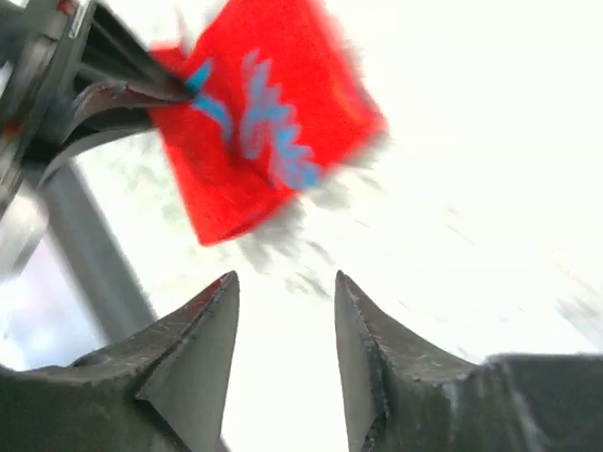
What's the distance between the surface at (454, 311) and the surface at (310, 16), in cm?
18.4
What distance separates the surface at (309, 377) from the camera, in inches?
12.1
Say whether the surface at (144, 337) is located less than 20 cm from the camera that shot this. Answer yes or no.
yes
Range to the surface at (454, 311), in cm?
23.3
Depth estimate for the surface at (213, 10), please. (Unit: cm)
28.8
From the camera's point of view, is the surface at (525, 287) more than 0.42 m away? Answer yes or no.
no
